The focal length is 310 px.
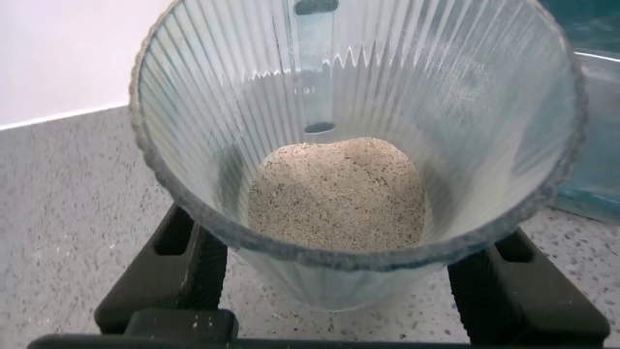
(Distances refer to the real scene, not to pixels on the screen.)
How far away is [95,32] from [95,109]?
120 mm

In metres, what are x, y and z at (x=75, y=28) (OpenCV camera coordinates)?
(-0.233, -0.147, 0.316)

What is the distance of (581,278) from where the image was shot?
19.7 cm

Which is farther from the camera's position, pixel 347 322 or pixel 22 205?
pixel 22 205

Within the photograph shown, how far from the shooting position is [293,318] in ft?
0.737

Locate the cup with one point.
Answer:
(465,107)

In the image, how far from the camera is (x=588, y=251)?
0.666 ft

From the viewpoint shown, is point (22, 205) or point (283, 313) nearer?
point (283, 313)

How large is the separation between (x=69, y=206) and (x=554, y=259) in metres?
0.437

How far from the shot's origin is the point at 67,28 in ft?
1.035

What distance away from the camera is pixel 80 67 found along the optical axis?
0.353 meters

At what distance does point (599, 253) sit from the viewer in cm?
20.1

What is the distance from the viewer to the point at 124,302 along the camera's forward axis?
0.216 feet

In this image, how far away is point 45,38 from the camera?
1.064 feet

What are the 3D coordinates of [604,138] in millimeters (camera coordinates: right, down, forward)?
(227, -27, 235)

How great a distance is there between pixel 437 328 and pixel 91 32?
409 millimetres

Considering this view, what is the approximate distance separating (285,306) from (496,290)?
181 millimetres

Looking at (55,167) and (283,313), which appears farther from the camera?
(55,167)
